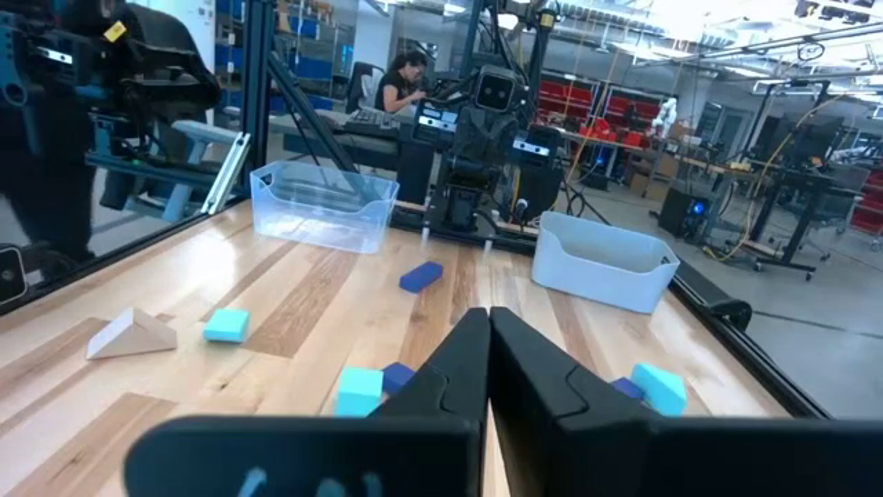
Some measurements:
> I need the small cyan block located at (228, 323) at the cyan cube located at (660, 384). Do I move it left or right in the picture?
right
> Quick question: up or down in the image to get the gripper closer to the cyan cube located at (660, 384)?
down
